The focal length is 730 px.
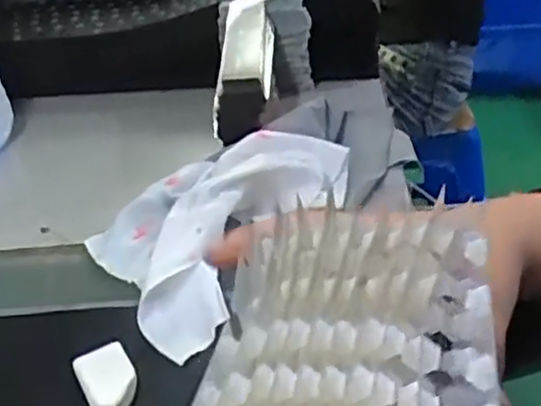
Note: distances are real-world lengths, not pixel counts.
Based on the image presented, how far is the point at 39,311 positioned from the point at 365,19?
0.369 metres

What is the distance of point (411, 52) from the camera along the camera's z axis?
4.435 ft

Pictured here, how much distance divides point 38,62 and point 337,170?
1.015 feet

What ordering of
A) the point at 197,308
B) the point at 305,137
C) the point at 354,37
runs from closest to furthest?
the point at 197,308 < the point at 305,137 < the point at 354,37

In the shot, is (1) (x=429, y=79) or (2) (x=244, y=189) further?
(1) (x=429, y=79)

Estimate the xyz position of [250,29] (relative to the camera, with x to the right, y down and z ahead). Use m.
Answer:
(-0.017, -0.144, 0.606)

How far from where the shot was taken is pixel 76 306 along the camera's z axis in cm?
42.5

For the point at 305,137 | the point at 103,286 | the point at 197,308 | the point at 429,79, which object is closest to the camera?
the point at 197,308

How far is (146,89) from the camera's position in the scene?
2.216 ft

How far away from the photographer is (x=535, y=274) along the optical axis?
14.71 inches

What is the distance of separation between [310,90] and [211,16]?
0.364ft

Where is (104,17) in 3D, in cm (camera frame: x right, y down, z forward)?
(-15.4, -17.3, 68.6)

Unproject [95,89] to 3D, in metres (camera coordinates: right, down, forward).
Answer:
(-0.162, -0.104, 0.681)

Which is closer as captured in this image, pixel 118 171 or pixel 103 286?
pixel 103 286

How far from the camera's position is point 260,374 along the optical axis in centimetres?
20.2

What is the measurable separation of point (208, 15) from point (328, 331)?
0.480 meters

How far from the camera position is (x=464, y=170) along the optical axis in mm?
1506

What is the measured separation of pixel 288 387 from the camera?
20.1 cm

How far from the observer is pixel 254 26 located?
23.93 inches

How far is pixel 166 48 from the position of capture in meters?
0.676

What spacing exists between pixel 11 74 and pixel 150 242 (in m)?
0.285

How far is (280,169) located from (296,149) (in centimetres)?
3.5

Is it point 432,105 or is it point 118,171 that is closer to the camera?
point 118,171
